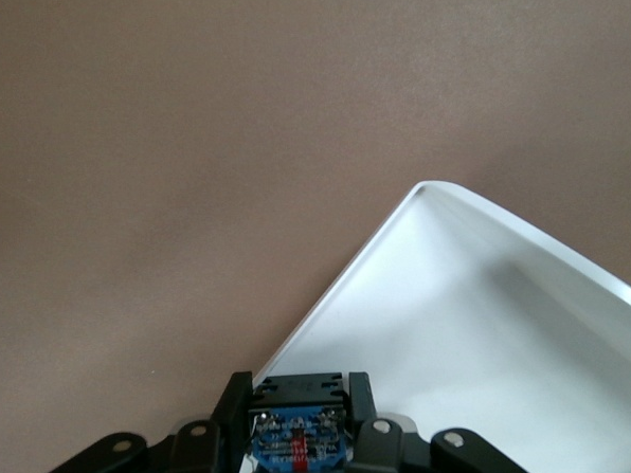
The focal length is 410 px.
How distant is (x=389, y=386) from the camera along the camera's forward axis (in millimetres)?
225

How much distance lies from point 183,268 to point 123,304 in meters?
0.044

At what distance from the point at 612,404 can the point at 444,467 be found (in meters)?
0.166

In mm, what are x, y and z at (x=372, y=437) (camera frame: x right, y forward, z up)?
(15, 110, -55)

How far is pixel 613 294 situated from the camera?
0.194m

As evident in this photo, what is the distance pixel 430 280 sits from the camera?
23.4 centimetres

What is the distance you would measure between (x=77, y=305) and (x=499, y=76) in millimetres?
288

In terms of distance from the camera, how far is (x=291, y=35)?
0.239 m

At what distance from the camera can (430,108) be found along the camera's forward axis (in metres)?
0.240

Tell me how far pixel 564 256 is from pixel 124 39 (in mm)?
286

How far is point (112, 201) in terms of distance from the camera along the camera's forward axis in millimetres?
248

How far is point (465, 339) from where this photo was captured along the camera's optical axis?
230 millimetres

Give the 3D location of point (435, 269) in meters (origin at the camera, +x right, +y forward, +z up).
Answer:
(0.069, 0.234, -0.019)

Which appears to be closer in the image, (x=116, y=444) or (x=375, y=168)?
(x=116, y=444)

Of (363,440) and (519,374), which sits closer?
(363,440)

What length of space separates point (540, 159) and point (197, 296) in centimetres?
22.2

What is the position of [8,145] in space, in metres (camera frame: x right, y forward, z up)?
(-0.183, 0.249, 0.054)

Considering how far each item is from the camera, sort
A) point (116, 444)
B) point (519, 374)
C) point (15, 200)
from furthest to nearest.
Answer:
1. point (15, 200)
2. point (519, 374)
3. point (116, 444)

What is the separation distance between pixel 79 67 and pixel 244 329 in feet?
0.601

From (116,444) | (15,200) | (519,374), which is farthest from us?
(15,200)

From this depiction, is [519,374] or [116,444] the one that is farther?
[519,374]

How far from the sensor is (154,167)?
246 millimetres

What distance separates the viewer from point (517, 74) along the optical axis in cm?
23.7
